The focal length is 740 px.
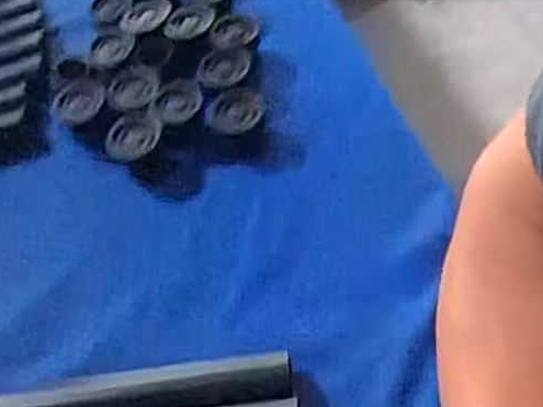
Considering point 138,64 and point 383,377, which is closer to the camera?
point 383,377

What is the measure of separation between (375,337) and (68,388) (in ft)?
0.541

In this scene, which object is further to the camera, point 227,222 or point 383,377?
point 227,222

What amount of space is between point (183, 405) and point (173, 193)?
14.6 centimetres

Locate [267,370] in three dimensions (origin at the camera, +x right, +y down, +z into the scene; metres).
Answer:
(-0.002, 0.085, 0.381)

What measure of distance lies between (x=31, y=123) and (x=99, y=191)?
0.241 ft

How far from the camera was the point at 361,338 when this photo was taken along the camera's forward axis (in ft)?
1.310

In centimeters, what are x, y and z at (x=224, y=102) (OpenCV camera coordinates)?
(-3.1, -6.6, 47.7)

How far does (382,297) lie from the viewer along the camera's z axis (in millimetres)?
412

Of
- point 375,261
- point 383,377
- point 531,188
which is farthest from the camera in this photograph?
point 375,261

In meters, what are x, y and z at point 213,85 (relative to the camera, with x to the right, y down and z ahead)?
(-0.039, -0.079, 0.485)

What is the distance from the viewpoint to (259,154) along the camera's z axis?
1.536ft

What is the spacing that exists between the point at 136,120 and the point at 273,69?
102 millimetres

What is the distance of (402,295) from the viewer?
0.410 m

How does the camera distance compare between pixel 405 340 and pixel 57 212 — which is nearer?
pixel 405 340

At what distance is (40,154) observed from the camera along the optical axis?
0.499 meters

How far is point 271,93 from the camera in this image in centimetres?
48.7

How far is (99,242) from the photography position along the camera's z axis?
46.7 cm

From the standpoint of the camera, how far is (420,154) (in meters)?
0.479

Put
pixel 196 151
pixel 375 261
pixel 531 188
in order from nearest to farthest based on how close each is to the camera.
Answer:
pixel 531 188
pixel 375 261
pixel 196 151

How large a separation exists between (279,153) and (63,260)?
0.153 m

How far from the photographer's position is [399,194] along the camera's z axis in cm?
44.9

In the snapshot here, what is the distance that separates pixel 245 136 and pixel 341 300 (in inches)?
4.86
